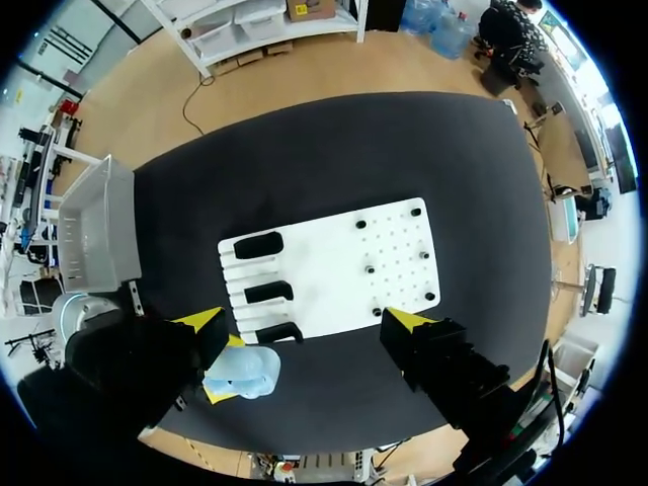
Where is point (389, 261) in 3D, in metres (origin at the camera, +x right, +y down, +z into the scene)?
(0.103, 0.034, 0.268)

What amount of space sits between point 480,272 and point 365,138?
0.280m

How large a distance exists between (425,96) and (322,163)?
0.232m

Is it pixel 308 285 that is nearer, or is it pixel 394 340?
pixel 394 340

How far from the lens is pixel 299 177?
0.287 metres

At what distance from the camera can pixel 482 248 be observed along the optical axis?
0.861ft

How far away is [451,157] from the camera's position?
270 millimetres

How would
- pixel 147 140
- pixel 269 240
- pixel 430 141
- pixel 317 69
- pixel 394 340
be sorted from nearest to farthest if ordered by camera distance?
pixel 394 340
pixel 269 240
pixel 430 141
pixel 317 69
pixel 147 140

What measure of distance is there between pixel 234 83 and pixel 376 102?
1308 mm

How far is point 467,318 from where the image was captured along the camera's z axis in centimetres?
26.2

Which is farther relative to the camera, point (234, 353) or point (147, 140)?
point (147, 140)

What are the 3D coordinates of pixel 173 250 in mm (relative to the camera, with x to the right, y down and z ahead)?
(-225, 23, 299)

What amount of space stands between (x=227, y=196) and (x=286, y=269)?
5.38 inches

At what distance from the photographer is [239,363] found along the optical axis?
8.7 cm

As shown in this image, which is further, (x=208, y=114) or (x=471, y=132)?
(x=208, y=114)

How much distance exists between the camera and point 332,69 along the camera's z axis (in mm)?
1048

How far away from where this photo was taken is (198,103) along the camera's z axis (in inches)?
44.01

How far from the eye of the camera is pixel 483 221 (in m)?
0.263

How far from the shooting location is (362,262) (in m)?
0.271

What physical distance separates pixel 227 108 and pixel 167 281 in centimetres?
122.2

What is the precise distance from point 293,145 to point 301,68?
1.226 metres

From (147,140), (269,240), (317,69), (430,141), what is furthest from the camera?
(147,140)

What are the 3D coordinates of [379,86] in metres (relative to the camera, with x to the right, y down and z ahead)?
(0.414, -0.913, 1.024)
